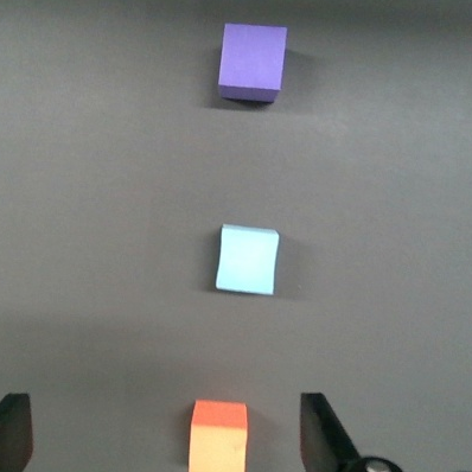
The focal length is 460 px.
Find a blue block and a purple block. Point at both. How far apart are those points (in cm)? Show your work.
Blue block: pixel (246, 259), depth ≈ 49.1 cm
Purple block: pixel (254, 61), depth ≈ 45.2 cm
Gap across the image ≈ 19.7 cm
Depth gap = 49.1 - 45.2 = 3.9 cm
Distance = √(gap across the image² + depth gap²) = √(19.7² + 3.9²) = 20.1 cm
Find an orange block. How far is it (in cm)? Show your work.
Location: (218, 441)
Edge pixels: (188, 440), (247, 444)
Size in pixels = √((247 - 188)² + (444 - 440)²) = 59 px
Actual size ≈ 6.4 cm
Distance = focal length · actual size / size in pixels = 460 · 6.4 / 59 = 49.9 cm
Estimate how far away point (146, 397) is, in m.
0.56
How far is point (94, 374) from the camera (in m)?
0.57
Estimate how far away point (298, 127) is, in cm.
51.0
